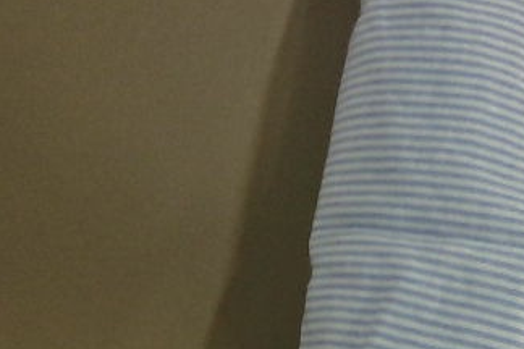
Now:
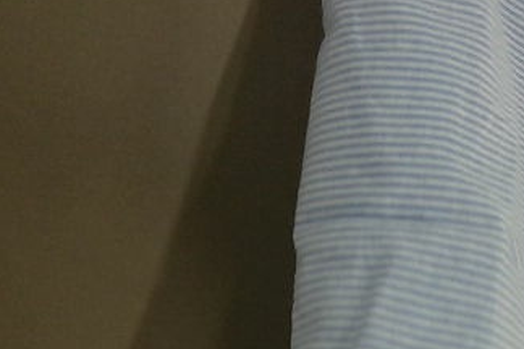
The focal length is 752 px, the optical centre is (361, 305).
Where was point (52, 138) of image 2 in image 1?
[98, 186]
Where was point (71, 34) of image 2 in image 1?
[122, 69]
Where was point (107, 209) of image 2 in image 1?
[159, 265]
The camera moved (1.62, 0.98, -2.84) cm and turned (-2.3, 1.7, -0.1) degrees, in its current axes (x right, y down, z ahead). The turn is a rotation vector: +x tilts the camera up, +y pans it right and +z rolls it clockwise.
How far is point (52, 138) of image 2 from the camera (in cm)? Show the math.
Same point in image 1: (98, 186)
Lens distortion: small
With the camera's turn undone = (98, 186) rotated by (2.3, -1.7, 0.1) degrees = (71, 153)
Disparity in x = 71 - 52 = 19 px
Pixels from centre = 71 - 361 = -290 px
Depth = (focal length * move right - pixels from centre * move ahead) / disparity = (752 * 1.62 - (-290) * (-2.84)) / 19 = (1218.24 - 823.6) / 19 = 394.64 / 19 = 20.8 cm
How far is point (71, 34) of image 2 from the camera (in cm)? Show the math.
Same point in image 1: (122, 69)
Lens distortion: small
With the camera's turn undone = (122, 69) rotated by (2.3, -1.7, 0.1) degrees = (94, 32)
Disparity in x = 94 - 71 = 23 px
Pixels from centre = 94 - 361 = -267 px
Depth = (focal length * move right - pixels from centre * move ahead) / disparity = (752 * 1.62 - (-267) * (-2.84)) / 23 = (1218.24 - 758.28) / 23 = 459.96 / 23 = 20.0 cm
